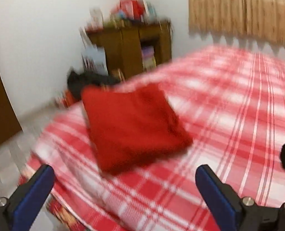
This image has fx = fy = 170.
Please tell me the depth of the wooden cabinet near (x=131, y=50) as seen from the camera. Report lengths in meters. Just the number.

1.797

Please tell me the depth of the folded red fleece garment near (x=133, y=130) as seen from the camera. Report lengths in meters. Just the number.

0.305

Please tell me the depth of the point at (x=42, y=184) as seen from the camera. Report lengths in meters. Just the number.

0.080

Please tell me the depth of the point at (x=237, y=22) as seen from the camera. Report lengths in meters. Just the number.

1.682

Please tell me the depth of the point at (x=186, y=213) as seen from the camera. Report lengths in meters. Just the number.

0.208

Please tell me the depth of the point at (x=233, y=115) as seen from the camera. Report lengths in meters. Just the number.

0.399

